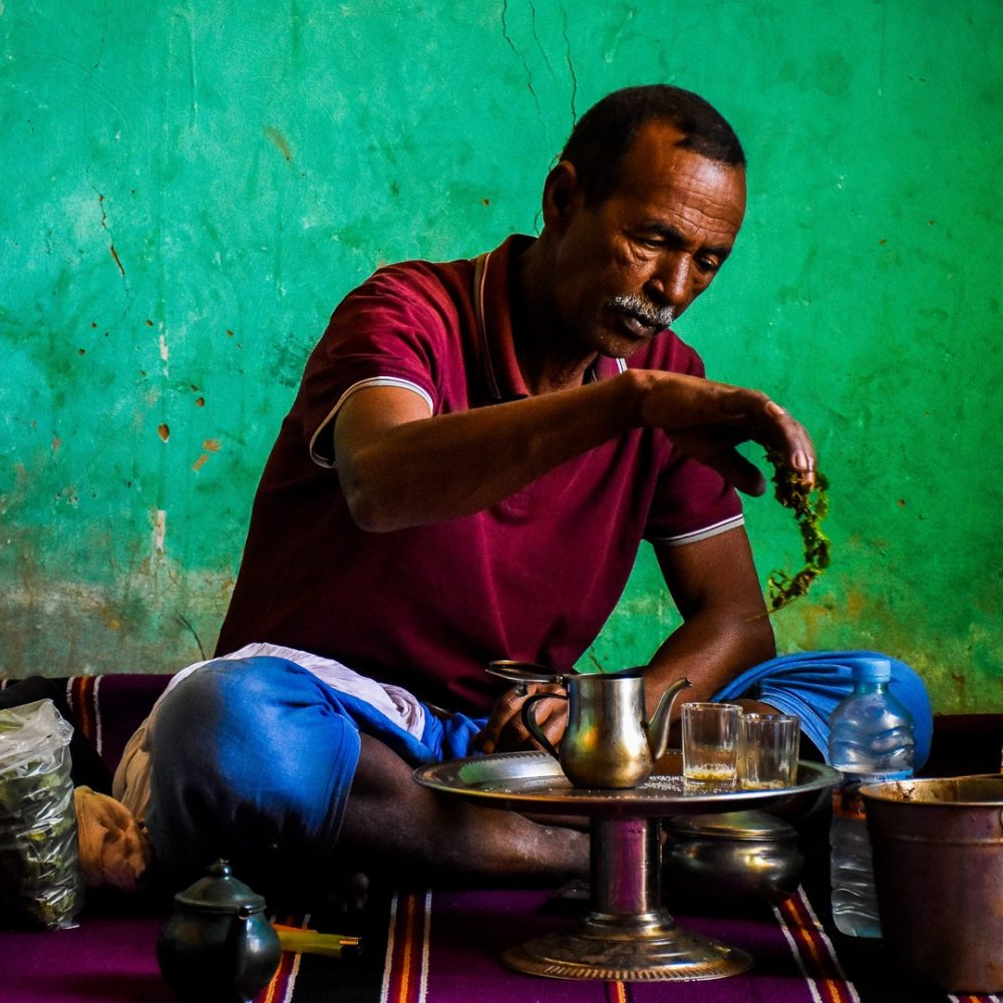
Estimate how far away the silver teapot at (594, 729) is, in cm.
224.8
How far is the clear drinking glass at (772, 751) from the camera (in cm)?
239.5
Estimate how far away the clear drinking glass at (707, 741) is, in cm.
239.6
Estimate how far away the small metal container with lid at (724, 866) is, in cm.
259.8
